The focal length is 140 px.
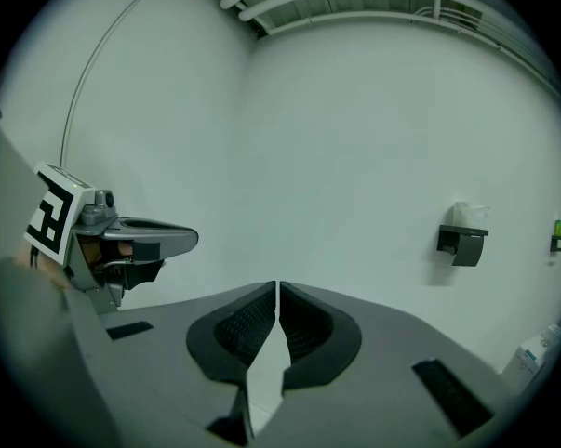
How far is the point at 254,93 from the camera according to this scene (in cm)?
67.5

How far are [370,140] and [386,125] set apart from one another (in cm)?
10.8

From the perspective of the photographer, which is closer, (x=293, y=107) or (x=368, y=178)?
(x=368, y=178)

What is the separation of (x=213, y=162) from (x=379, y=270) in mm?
924

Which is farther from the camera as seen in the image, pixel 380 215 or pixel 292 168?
pixel 292 168

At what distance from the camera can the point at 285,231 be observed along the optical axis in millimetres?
654

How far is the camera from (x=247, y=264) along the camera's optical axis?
76.4 cm

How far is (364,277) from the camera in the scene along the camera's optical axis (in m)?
0.517

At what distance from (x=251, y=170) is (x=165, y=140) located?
1.415ft

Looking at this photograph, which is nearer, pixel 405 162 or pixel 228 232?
pixel 405 162

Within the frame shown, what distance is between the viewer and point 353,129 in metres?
0.488

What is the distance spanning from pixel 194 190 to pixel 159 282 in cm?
44.2

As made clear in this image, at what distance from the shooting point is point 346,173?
0.521 meters

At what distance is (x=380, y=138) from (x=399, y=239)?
41.3 cm

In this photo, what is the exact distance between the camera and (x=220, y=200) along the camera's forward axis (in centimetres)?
75.2

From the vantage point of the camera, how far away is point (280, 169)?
641 mm

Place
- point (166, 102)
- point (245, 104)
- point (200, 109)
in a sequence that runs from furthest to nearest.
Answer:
1. point (245, 104)
2. point (200, 109)
3. point (166, 102)

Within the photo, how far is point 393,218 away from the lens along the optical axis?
0.458m

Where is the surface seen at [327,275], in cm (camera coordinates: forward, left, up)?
(58.2, -20.5, -22.6)

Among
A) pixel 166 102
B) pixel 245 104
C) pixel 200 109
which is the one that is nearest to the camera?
pixel 166 102

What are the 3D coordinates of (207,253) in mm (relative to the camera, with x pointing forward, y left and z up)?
(707, 395, -162)

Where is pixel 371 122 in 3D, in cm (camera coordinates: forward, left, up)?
(44.9, -38.9, 42.4)

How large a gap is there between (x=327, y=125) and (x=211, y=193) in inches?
26.10
